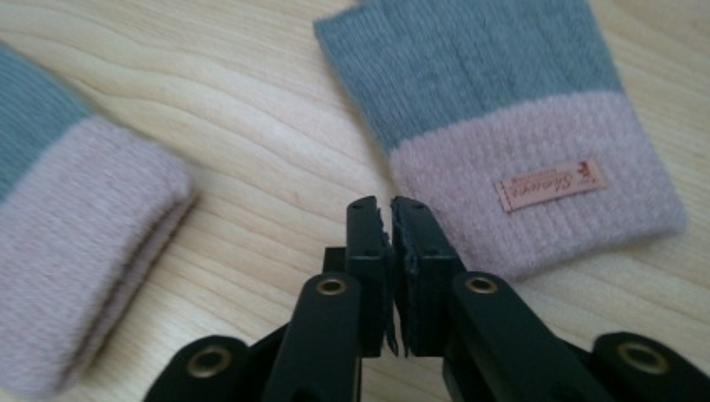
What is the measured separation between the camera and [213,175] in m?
0.136

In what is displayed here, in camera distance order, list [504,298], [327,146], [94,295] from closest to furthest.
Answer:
1. [504,298]
2. [94,295]
3. [327,146]

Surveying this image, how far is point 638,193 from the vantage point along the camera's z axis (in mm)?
116

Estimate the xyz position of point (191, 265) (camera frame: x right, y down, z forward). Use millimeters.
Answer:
(-56, 22, 125)

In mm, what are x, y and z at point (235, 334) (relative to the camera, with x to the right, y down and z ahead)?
(-38, 43, 117)

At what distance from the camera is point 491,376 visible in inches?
2.04

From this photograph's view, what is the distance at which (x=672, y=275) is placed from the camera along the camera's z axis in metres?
0.117

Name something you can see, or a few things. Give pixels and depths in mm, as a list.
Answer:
- small pink label (551, 186): 117 mm

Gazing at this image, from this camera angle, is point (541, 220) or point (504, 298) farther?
point (541, 220)

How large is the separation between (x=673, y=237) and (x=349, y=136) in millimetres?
115

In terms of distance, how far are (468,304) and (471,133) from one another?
0.255ft

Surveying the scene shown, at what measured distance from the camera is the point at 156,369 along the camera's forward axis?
11.5 centimetres

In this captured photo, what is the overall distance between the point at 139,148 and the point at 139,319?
2.27 inches

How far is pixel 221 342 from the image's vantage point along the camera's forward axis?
2.32 inches

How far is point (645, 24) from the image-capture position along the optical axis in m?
0.147

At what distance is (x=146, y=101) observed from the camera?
148 millimetres

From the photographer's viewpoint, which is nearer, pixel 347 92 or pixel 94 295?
pixel 94 295

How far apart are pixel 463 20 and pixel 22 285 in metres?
0.173
